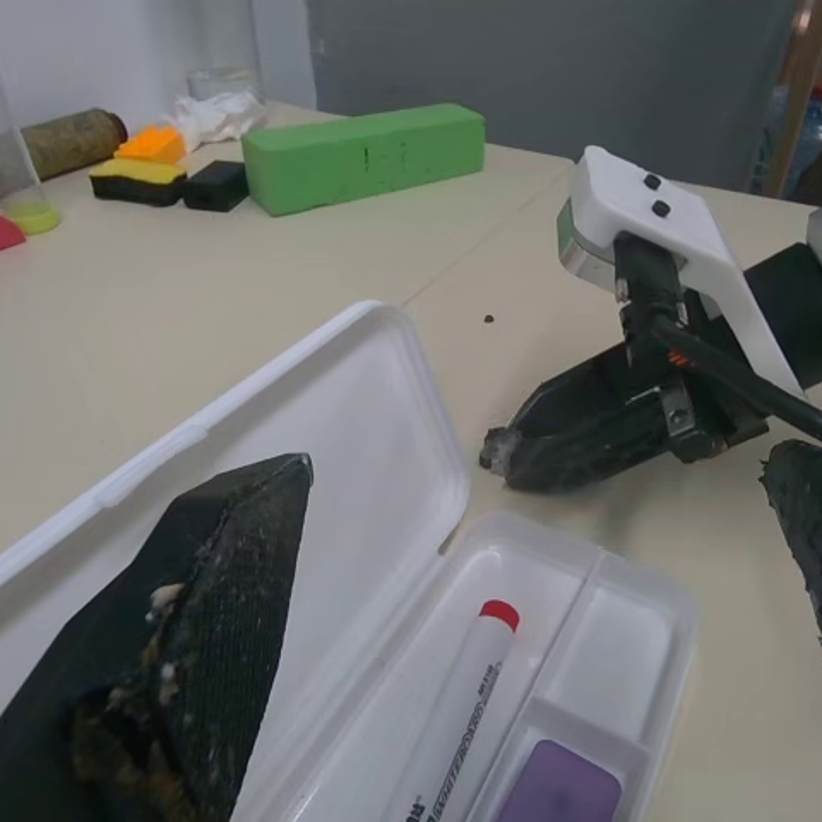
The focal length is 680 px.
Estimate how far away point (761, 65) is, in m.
0.823
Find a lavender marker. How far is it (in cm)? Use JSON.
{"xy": [550, 792], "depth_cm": 17.8}
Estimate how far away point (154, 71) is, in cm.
71.0
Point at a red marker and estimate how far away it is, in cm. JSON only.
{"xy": [452, 718], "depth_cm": 20.3}
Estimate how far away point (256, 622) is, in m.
0.078
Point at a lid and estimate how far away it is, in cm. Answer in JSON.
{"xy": [369, 428], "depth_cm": 21.7}
